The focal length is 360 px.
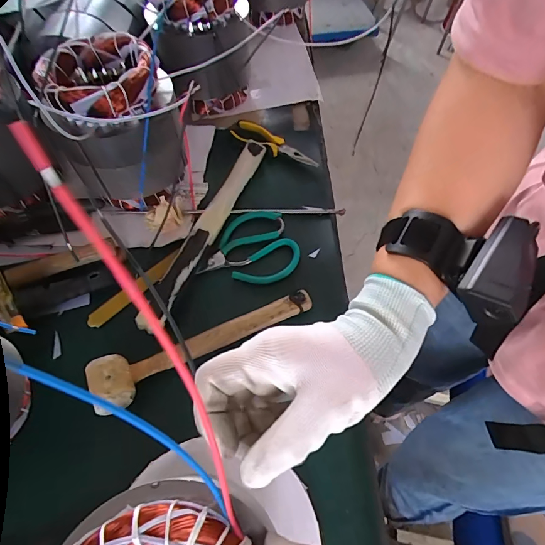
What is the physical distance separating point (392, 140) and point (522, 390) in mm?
1597

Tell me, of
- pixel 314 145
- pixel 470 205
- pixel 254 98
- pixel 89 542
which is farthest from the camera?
pixel 254 98

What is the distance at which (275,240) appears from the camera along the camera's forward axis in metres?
0.505

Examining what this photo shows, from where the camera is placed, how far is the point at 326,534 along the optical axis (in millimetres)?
353

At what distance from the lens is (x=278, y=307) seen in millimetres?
442

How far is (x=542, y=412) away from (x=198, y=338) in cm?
37.6

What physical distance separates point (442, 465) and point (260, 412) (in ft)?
1.401

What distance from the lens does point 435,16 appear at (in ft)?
7.462

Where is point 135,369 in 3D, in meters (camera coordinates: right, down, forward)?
(-0.151, 0.108, 0.400)

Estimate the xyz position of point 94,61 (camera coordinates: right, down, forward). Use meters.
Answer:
(-0.224, -0.265, 0.453)

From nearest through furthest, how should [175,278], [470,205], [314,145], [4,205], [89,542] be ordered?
[89,542], [470,205], [175,278], [4,205], [314,145]

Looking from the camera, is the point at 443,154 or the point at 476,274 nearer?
the point at 476,274

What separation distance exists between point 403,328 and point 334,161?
1652 mm

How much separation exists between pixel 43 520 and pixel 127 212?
0.371m

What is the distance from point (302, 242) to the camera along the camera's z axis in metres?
0.513

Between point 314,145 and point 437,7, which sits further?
point 437,7

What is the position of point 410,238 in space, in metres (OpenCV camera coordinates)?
(0.092, -0.022, 0.241)

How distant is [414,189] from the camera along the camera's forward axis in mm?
258

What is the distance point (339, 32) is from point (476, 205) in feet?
7.956

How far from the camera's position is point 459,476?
0.507m

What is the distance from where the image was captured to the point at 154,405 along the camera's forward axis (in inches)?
15.56

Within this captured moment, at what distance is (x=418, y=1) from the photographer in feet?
7.275

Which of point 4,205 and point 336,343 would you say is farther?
point 4,205
